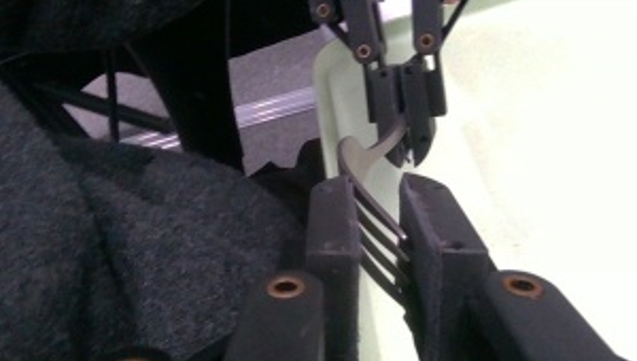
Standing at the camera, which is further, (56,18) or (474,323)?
(56,18)

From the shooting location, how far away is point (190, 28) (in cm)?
39.6

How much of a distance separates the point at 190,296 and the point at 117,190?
8.2 cm

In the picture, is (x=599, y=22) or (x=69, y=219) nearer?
(x=69, y=219)

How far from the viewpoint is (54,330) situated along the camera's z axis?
0.615 ft

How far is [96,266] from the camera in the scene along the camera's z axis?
222 mm

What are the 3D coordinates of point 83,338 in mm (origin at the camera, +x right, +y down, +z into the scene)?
(-101, 68, 200)

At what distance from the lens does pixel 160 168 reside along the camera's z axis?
323 millimetres

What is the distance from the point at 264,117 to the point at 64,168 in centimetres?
128.7

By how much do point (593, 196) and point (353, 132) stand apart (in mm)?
136

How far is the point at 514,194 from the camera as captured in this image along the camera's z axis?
228mm

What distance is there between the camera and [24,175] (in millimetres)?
223

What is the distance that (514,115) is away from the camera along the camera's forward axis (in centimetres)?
26.1

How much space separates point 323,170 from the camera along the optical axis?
35.6cm

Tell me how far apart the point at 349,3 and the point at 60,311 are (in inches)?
6.77

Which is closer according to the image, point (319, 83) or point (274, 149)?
point (319, 83)

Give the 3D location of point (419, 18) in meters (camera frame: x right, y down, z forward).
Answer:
(0.039, -0.063, 0.178)
